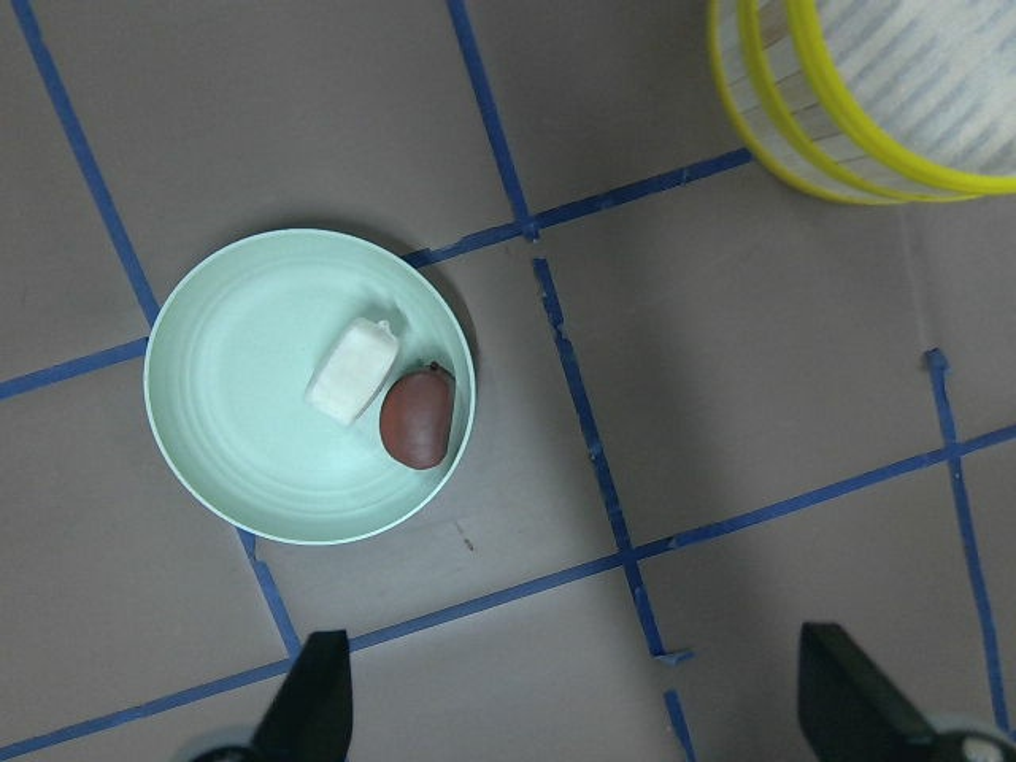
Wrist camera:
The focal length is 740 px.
The pale green plate at column 245, row 329: how wide? Report lengths in cm. Number only.
20.0

